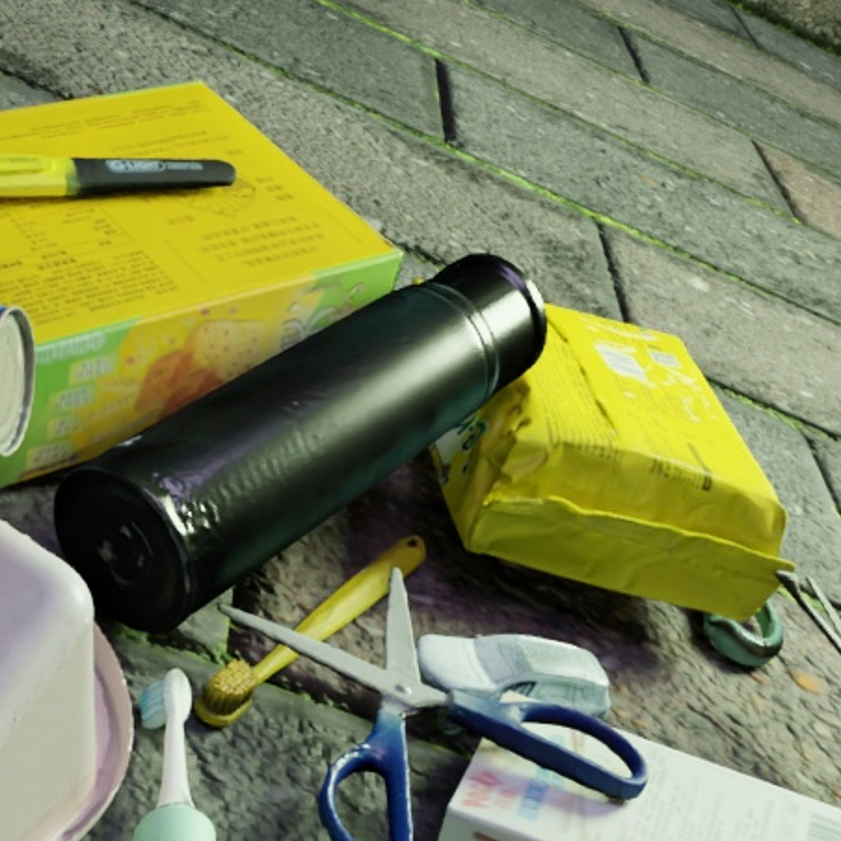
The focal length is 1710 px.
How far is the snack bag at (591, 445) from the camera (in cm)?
84.6
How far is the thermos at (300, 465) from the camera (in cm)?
69.7
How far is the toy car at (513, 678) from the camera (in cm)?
68.9
